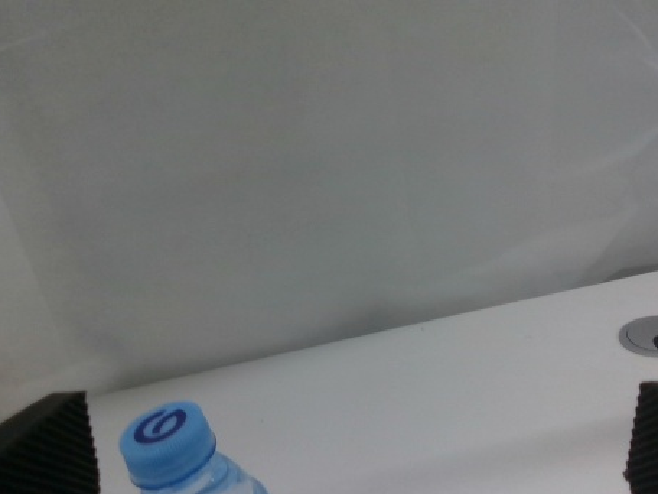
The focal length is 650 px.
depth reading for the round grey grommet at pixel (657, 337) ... 48.0 centimetres
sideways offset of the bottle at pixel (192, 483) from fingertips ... left 5.7 centimetres
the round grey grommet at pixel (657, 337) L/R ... right
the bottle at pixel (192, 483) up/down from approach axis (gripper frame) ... down 7.7 centimetres
